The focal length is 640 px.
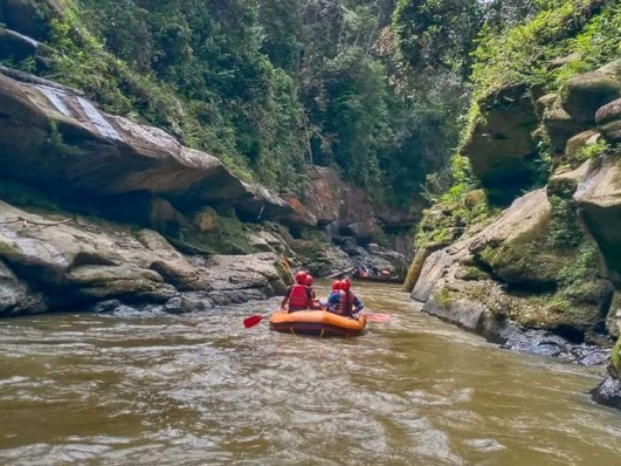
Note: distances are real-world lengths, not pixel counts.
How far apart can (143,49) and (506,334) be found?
46.9 feet

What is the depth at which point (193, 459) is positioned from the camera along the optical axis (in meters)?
4.10

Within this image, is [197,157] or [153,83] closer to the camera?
[197,157]

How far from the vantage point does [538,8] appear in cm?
1596

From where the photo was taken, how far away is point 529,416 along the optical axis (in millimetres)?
5631

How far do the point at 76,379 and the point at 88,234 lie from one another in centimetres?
649

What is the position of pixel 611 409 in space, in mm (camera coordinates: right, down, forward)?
(2757, 1614, 5854)

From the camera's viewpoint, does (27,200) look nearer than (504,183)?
Yes

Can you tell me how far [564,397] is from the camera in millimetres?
6338

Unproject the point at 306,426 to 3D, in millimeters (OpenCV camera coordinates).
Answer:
(-27, 1501, 4949)

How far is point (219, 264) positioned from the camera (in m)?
14.8

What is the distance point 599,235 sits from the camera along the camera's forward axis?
7597 millimetres

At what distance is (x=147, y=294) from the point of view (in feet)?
38.0

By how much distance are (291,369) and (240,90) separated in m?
17.6

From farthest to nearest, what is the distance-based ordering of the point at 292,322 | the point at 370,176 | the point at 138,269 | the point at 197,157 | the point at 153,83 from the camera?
the point at 370,176 → the point at 153,83 → the point at 197,157 → the point at 138,269 → the point at 292,322

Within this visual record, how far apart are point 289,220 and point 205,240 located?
810cm

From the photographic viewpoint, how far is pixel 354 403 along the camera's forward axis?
5.74m

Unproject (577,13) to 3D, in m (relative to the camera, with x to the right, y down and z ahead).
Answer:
(5.14, -4.23, 12.30)

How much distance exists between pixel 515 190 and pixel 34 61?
418 inches

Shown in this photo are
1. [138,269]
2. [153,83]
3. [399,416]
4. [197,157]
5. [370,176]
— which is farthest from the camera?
[370,176]

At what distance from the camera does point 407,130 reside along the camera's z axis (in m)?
34.8

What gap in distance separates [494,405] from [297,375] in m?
2.05

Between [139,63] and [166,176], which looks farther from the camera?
[139,63]
